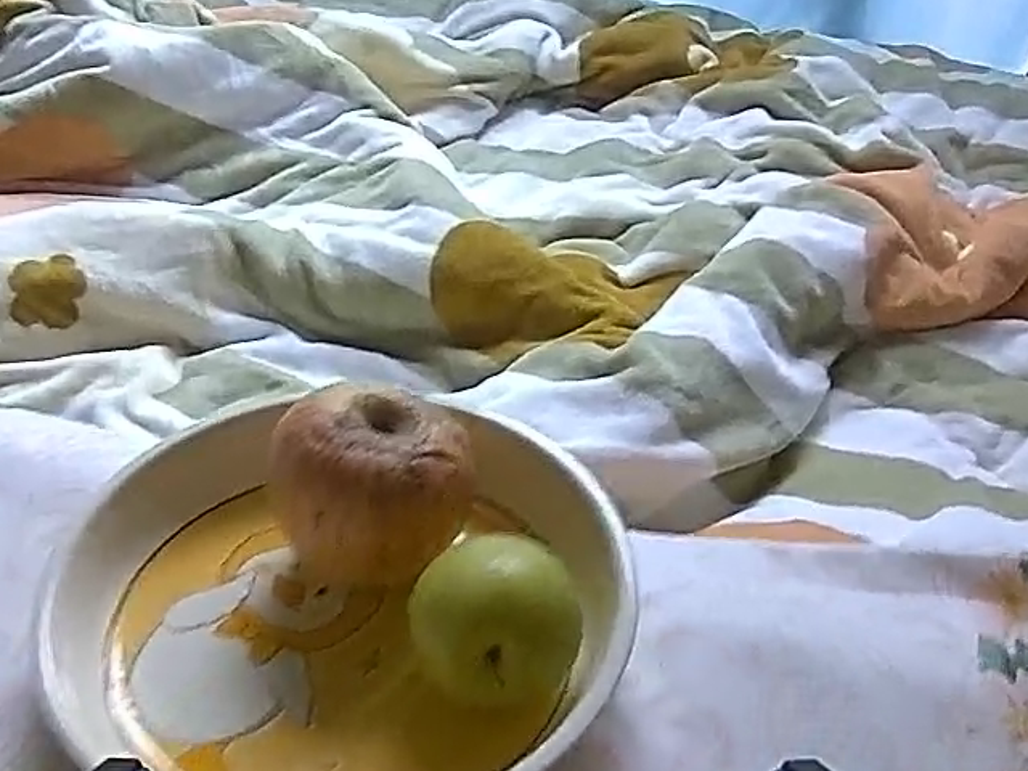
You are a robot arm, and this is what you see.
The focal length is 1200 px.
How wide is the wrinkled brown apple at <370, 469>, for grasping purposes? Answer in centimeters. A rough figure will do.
7 centimeters.
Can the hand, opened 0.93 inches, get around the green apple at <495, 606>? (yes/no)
No.
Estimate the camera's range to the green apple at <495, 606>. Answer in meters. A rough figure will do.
0.35 meters.
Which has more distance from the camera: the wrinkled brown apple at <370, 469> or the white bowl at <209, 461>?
The white bowl.
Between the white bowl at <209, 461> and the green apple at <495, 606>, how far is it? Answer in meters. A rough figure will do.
0.14 meters.
